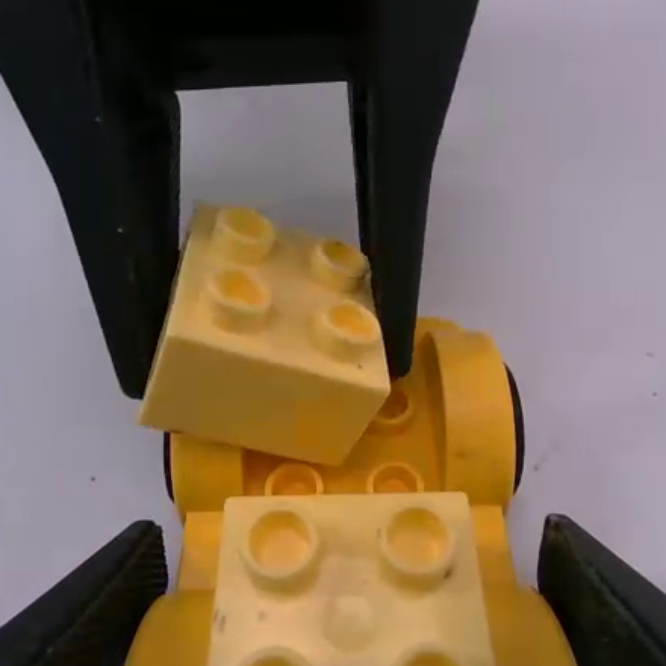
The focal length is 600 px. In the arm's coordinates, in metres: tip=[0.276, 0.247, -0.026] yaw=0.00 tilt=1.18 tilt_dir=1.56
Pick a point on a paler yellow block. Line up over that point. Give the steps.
Paler yellow block: pixel (271, 365)
Going straight down, the gripper lands at: (349, 553)
Error right in the image ~ -0.011 m
Error up in the image ~ 0.013 m
Image right, in the arm's axes = (cos(yaw), sin(yaw)) = (cos(0.00), sin(0.00)) = (1.000, 0.000)
Image up, in the arm's axes = (-sin(yaw), cos(yaw)) = (0.000, 1.000)
Move = error right * image right + error up * image up = -0.011 * (1.000, 0.000) + 0.013 * (0.000, 1.000) = (-0.011, 0.013) m
Target = tip + move = (0.276, 0.247) + (-0.011, 0.013) = (0.265, 0.260) m
Length of the move = sqrt((-0.011)**2 + 0.013**2) = 0.017 m
Lined up to begin with (within 0.02 m)? 0.017 < 0.02, so yes
